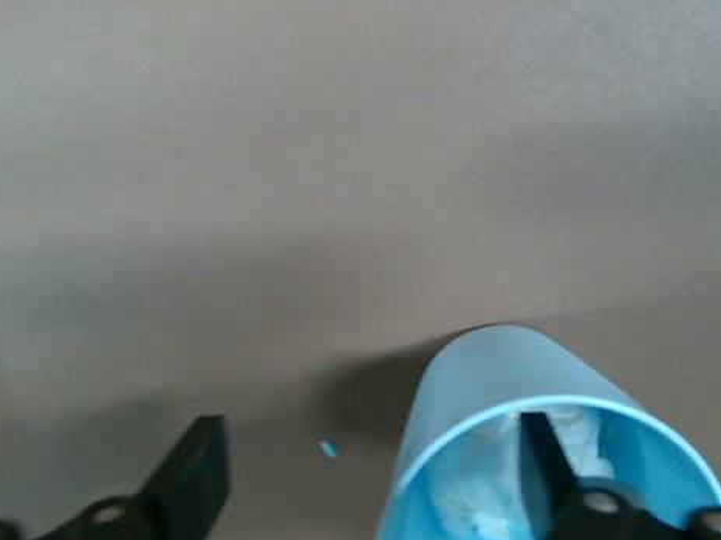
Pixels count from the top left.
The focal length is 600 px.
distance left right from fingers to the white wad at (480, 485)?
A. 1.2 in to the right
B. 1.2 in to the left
A. 1.2 in to the right
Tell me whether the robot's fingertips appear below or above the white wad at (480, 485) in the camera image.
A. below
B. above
B. above
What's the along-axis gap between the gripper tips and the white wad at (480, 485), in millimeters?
7 mm.
